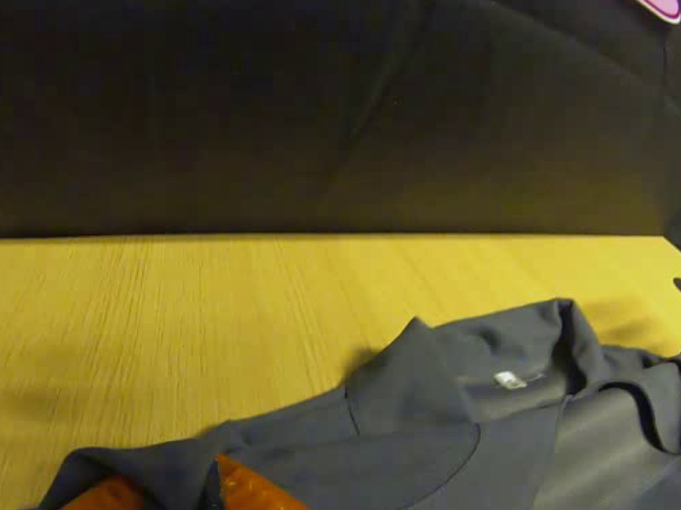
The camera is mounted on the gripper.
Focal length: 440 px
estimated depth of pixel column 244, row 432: 0.198m
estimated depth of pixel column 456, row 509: 0.170m
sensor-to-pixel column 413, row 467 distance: 0.190m
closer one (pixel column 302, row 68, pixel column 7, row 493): Pixel column 7, row 493
